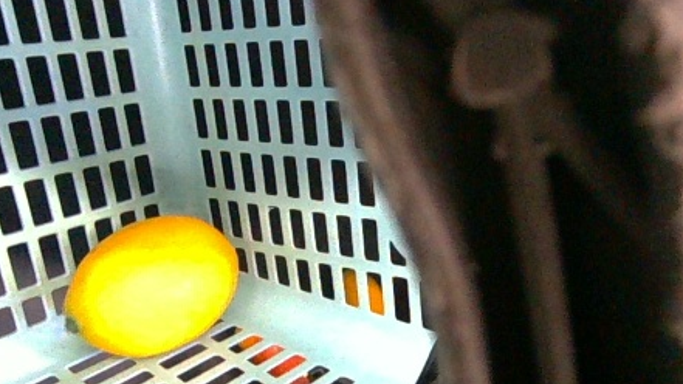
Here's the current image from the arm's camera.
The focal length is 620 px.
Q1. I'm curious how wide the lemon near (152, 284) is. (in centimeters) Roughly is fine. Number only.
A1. 8

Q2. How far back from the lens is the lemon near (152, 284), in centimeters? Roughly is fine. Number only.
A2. 29

